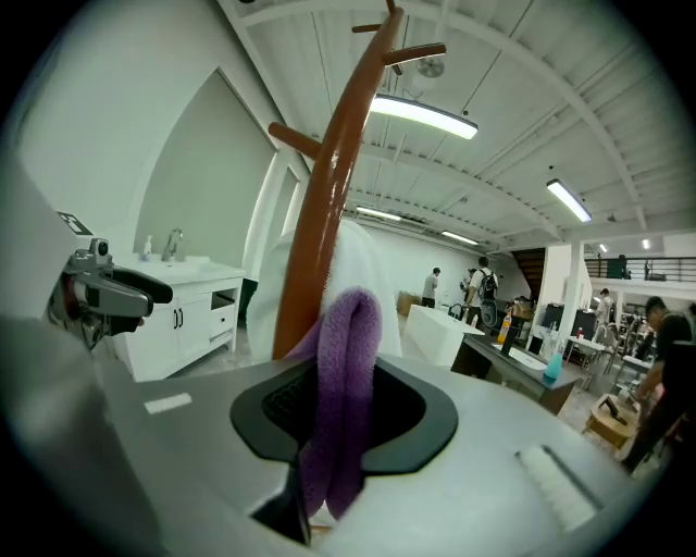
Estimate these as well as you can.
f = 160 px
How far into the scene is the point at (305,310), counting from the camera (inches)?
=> 4.4 in
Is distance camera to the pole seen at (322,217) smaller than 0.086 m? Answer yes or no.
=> no
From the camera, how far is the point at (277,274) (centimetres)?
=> 14.9 cm
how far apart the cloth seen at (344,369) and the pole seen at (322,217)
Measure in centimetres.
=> 9.6 cm
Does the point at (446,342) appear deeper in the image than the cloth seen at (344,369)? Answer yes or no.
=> yes
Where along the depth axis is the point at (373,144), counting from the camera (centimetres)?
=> 205.9 cm
